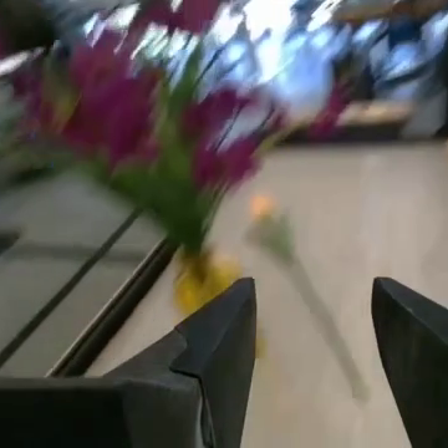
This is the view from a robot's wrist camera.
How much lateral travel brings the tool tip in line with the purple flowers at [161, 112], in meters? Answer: Left by 0.081 meters
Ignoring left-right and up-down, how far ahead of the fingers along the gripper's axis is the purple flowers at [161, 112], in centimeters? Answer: Roughly 15.9 centimeters
